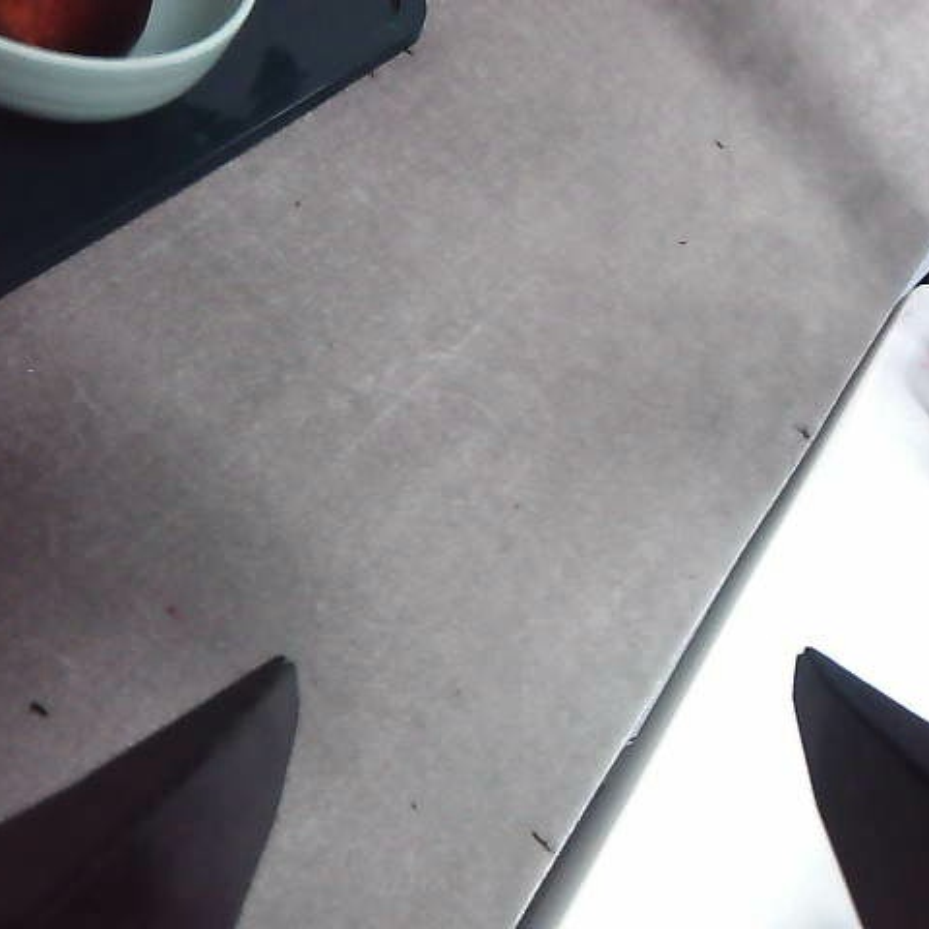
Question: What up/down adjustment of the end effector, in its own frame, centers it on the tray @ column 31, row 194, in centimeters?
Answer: up: 5.3 cm

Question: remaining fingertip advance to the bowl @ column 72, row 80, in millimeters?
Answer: around 170 mm

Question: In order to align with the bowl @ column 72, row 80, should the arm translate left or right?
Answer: left

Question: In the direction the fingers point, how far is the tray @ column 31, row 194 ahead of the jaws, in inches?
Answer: around 7.9 in

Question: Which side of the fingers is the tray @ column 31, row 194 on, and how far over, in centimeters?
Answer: left: 17.3 cm

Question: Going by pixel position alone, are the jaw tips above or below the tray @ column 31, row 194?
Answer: below

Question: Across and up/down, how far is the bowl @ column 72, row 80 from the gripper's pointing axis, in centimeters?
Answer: left: 13.7 cm / up: 8.6 cm

